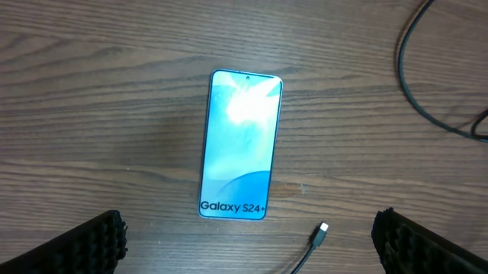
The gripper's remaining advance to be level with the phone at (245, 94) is 7.1 inches.
